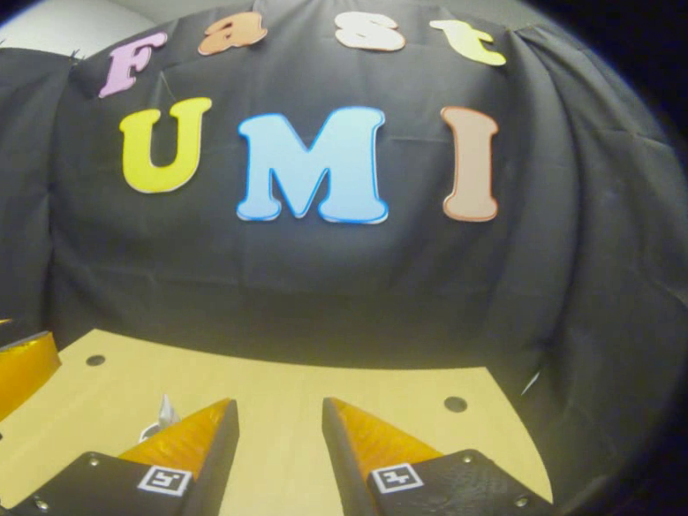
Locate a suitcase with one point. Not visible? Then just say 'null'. null
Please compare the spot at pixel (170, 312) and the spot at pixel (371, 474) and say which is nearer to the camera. the spot at pixel (371, 474)
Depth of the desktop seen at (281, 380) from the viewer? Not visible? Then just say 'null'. about 55.4 cm
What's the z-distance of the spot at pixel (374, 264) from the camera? about 64.3 cm
